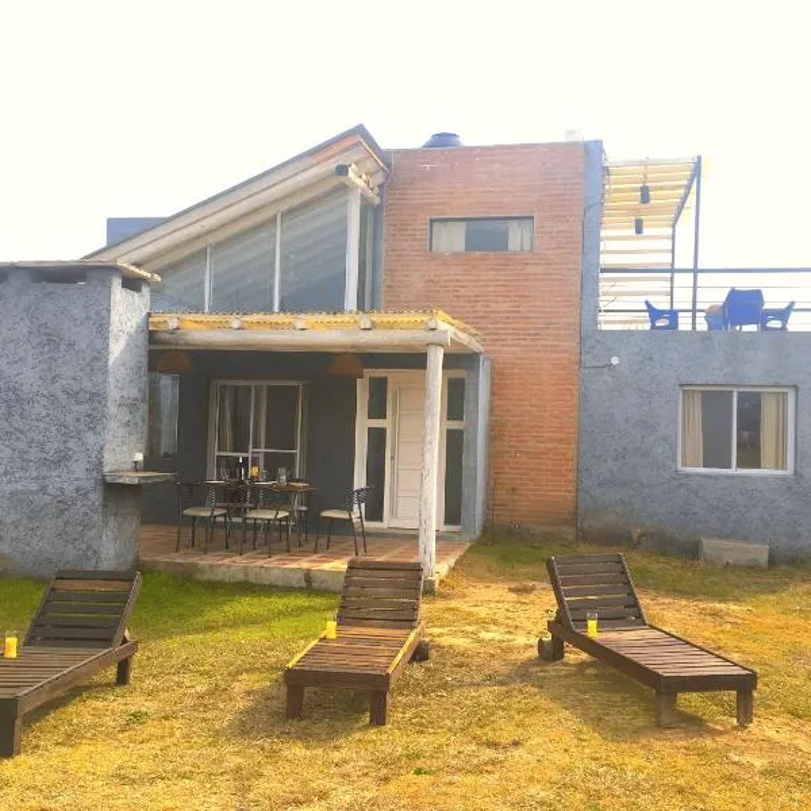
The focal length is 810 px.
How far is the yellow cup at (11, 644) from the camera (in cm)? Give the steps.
Opposite edges: (12, 633), (10, 659)
Real span ≈ 17.8 cm
Span in the image = √((12 − 10)² + (659 − 633)²) = 26 px
Depth = focal length × real span ÷ span in the image = 810 × 17.8 ÷ 26 = 554.5 cm
